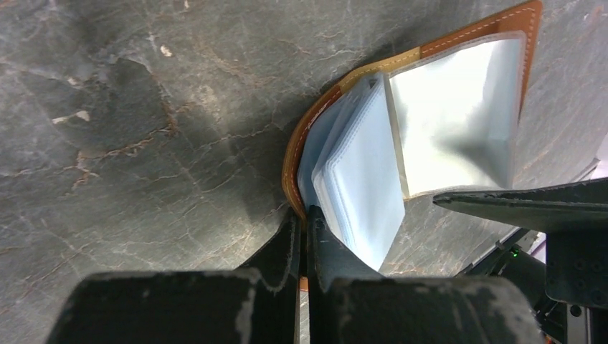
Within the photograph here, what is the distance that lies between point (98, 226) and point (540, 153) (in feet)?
1.369

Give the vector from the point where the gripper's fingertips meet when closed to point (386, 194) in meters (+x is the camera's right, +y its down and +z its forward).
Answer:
(0.040, -0.008, 0.006)

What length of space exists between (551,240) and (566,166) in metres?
0.353

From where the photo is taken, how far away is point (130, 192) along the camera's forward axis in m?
0.110

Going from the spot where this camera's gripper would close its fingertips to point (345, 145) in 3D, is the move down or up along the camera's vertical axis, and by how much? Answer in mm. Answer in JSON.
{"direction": "up", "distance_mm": 29}

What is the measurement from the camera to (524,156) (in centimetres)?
32.3

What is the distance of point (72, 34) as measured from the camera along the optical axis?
83 mm

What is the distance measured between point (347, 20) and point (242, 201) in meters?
0.091

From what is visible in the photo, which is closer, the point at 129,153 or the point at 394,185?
the point at 129,153

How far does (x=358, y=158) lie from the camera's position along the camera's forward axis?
0.128m

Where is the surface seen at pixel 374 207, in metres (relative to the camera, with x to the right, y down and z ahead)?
(0.031, 0.016, 0.146)

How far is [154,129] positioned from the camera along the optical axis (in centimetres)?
10.5

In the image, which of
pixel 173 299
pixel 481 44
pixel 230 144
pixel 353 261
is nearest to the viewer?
pixel 173 299

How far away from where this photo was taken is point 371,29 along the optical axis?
138 millimetres

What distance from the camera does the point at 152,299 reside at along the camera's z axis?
32mm

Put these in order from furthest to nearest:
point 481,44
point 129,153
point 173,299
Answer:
point 481,44
point 129,153
point 173,299

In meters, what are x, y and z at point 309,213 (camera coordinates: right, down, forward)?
(0.000, 0.017, 0.125)

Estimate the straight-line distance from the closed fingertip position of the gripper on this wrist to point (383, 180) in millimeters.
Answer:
40

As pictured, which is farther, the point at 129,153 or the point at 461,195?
the point at 461,195

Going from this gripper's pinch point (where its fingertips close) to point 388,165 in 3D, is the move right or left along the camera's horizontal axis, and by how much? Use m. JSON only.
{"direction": "right", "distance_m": 0.041}

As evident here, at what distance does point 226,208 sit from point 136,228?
0.036 metres

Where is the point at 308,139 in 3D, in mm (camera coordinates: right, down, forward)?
(0, -14, 134)

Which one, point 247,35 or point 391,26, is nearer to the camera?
point 247,35

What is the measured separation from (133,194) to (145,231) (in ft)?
0.057

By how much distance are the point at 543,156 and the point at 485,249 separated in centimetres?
13.2

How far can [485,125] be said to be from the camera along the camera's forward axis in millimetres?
172

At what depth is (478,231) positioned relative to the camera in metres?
0.342
